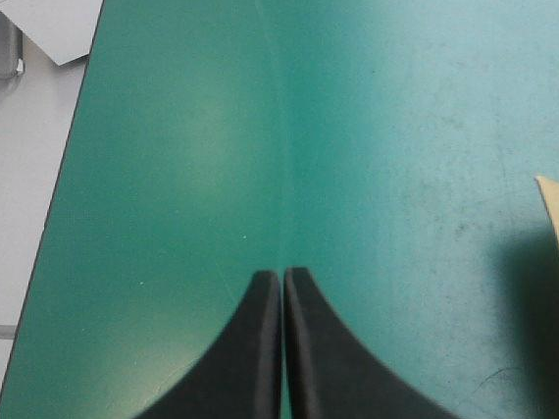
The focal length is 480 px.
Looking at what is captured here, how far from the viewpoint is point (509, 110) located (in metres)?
0.351

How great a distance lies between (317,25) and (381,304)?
23.7 centimetres

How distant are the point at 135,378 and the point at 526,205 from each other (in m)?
0.285

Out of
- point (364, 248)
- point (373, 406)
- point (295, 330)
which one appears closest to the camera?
point (373, 406)

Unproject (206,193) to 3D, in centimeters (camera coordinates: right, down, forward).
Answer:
(-5.6, -1.2, 36.9)

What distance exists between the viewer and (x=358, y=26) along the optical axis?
398 millimetres

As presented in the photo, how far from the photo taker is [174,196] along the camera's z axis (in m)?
0.373

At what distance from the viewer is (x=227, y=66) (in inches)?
15.98

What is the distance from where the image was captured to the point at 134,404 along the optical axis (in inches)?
12.93

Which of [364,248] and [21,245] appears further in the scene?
[21,245]

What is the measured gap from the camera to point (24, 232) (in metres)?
1.453

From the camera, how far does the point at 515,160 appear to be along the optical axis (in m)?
0.339

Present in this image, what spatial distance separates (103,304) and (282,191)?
0.500ft

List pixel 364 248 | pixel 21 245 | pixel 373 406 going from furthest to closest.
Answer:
pixel 21 245 > pixel 364 248 > pixel 373 406

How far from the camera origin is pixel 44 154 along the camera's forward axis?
5.044 feet

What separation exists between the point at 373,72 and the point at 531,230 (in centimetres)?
16.2

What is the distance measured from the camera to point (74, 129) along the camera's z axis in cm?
41.0

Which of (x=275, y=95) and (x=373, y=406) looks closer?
(x=373, y=406)

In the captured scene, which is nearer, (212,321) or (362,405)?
(362,405)

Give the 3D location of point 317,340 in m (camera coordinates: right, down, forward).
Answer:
(0.006, 0.022, 0.085)

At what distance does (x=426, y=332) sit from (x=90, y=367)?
0.225 meters

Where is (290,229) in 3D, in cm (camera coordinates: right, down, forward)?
(0.8, 1.4, 35.0)

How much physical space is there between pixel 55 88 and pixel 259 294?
68.66 inches
